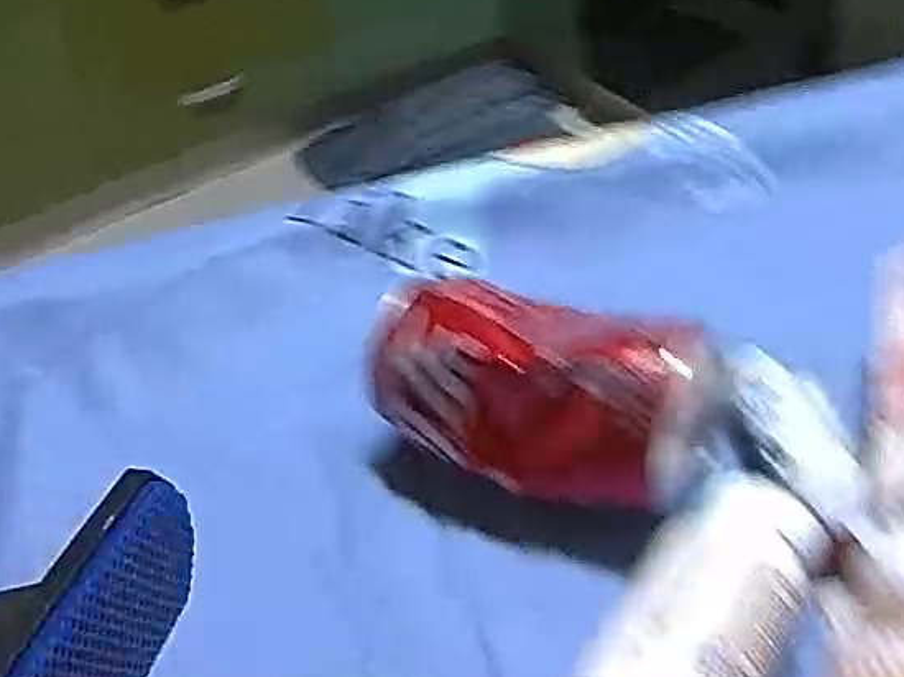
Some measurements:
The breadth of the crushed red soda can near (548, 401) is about six centimetres.
